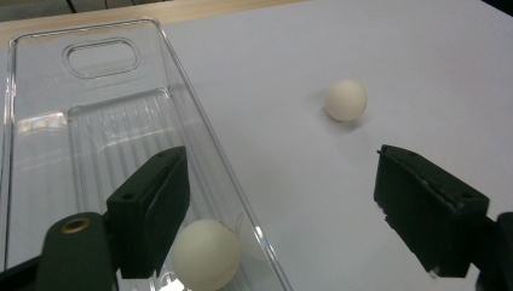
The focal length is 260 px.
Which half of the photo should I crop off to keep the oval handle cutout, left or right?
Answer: right
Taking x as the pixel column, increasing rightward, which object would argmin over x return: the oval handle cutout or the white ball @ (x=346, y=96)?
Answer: the oval handle cutout
